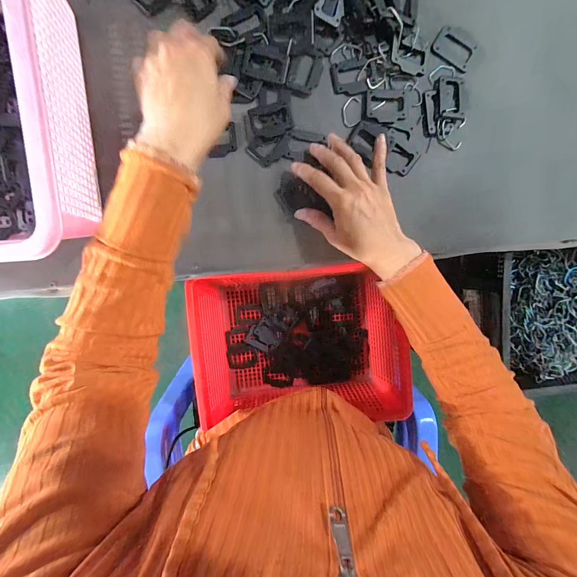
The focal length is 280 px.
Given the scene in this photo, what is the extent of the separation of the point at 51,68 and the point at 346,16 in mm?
312

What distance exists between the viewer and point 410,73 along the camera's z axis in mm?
338

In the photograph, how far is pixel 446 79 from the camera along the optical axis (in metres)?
0.34

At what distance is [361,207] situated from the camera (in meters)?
0.29

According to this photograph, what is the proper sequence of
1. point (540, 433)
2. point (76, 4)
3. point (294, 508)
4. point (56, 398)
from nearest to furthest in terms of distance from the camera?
1. point (294, 508)
2. point (56, 398)
3. point (540, 433)
4. point (76, 4)

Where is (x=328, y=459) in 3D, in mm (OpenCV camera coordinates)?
(32, 137, 226)

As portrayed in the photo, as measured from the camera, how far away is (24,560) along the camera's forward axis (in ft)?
0.47

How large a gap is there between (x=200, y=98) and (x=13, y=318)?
1.503 feet

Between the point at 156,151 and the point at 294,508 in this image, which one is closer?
the point at 294,508

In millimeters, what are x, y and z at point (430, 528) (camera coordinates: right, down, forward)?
(90, 152, 178)

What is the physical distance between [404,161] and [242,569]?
403 millimetres

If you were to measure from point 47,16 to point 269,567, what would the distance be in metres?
0.47

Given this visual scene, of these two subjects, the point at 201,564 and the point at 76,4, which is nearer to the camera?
the point at 201,564

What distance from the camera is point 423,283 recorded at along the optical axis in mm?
288

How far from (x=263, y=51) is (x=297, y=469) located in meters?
0.43

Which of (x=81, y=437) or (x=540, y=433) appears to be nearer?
(x=81, y=437)

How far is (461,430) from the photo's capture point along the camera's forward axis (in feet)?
0.95

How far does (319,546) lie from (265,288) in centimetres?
35.9

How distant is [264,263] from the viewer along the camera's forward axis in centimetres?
36.2

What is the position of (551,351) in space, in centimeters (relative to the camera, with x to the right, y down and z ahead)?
(43.0, 10.3, 46.1)

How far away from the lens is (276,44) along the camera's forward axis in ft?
1.07

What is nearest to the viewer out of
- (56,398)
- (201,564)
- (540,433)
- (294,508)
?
(201,564)

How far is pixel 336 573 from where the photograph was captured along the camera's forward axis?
0.501ft
